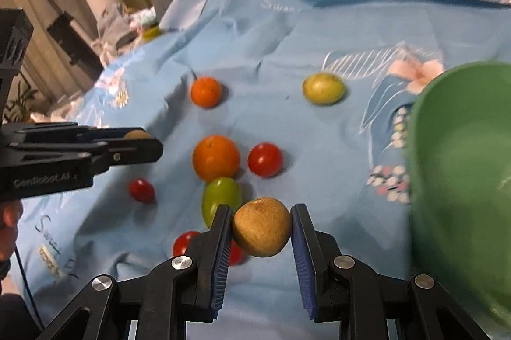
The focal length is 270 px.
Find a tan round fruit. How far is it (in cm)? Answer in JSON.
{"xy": [262, 222], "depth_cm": 11.0}
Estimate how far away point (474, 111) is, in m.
0.175
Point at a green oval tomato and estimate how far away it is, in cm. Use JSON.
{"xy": [223, 190], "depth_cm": 21.5}
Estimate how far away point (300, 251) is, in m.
0.093
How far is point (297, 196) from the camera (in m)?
0.223
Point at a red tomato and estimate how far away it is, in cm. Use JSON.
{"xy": [264, 157], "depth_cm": 23.5}
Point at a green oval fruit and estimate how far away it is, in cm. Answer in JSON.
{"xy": [322, 88], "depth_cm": 27.7}
